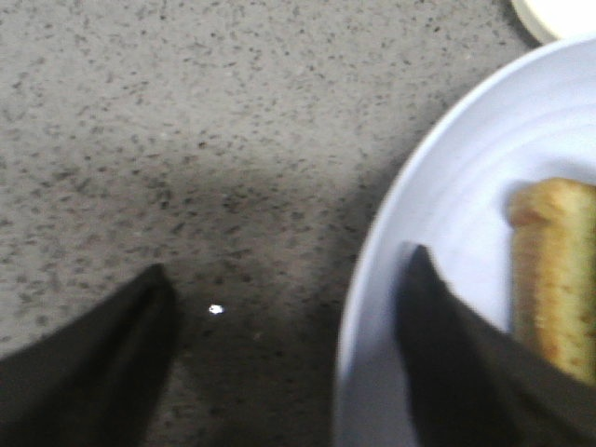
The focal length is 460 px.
Q1. Give the 3D distance separating pixel (x=81, y=19) and pixel (x=257, y=397).
(A) 29 mm (B) 61 mm (C) 127 mm (D) 14 mm
A1. (C) 127 mm

Q2. Which one is closer to the lens, pixel (x=329, y=61) or pixel (x=257, y=397), in this image?
(A) pixel (x=257, y=397) (B) pixel (x=329, y=61)
A2. (A) pixel (x=257, y=397)

Q3. dist pixel (x=329, y=61) to pixel (x=445, y=167)?
(A) 12 mm (B) 33 mm (C) 20 mm (D) 55 mm
A3. (D) 55 mm

Q4. does pixel (x=372, y=301) exceed 300 mm in distance from the camera
(A) No (B) Yes
A4. (A) No

Q5. Along the optical axis, what's the offset from pixel (x=407, y=192) to pixel (x=81, y=19)?
(A) 39 mm (B) 28 mm (C) 56 mm (D) 81 mm
A5. (B) 28 mm

Q6. How far is pixel (x=239, y=176) located from pixel (x=407, y=192)?
(A) 30 mm (B) 52 mm
A6. (B) 52 mm

